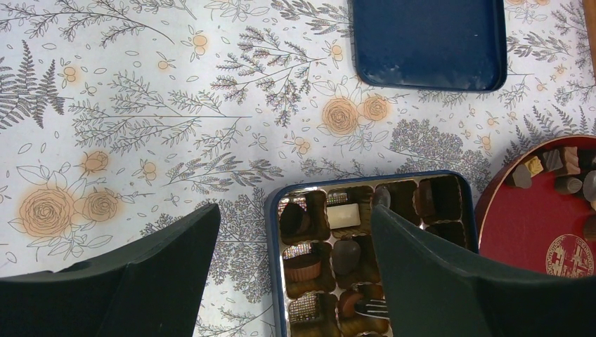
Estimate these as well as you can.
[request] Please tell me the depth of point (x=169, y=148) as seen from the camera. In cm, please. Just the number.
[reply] 27.7
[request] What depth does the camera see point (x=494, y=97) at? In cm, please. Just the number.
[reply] 35.5
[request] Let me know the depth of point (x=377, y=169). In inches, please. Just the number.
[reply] 12.5
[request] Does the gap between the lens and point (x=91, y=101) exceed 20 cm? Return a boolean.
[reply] true
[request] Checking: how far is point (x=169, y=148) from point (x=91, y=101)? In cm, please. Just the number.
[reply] 7.9
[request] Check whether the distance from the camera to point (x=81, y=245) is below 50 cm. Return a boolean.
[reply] true
